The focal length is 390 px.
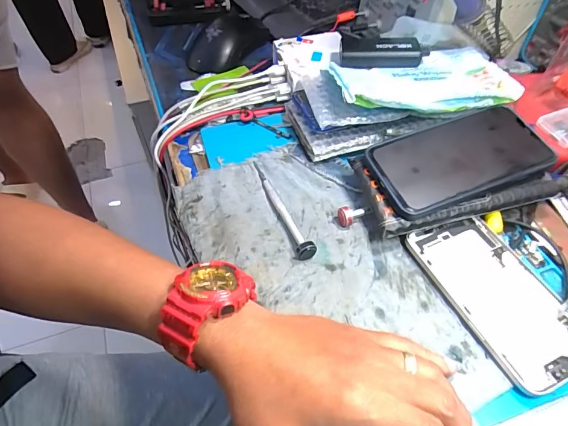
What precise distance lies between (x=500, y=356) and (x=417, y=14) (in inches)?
14.84

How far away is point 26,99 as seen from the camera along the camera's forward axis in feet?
3.426

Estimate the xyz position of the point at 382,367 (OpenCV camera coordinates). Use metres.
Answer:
(0.058, 0.090, 0.227)

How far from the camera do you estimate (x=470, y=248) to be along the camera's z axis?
32.7cm

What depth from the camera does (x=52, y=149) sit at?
113.1 centimetres

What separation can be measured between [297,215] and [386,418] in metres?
0.193

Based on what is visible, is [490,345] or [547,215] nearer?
[490,345]

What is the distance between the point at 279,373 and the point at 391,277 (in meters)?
0.143

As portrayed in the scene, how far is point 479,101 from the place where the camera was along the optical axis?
0.391 meters

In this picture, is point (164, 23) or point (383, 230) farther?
point (164, 23)

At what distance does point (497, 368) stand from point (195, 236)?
0.847ft

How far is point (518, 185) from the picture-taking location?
0.344 m

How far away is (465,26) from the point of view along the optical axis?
16.41 inches

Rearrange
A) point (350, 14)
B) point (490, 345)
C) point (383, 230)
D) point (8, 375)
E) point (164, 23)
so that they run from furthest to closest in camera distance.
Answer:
point (164, 23)
point (350, 14)
point (8, 375)
point (383, 230)
point (490, 345)

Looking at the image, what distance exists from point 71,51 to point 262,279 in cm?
220.7

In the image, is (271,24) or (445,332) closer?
(445,332)

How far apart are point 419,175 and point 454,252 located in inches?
2.83

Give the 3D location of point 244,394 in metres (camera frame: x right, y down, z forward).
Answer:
(-0.022, 0.104, 0.221)

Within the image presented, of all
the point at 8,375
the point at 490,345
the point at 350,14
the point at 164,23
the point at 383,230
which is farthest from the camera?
the point at 164,23

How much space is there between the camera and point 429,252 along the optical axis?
1.070 ft

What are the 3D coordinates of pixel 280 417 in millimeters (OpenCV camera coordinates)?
(-2, 111, 211)

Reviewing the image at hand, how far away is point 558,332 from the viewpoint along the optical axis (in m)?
0.281

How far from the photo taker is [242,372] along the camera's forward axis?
0.226m
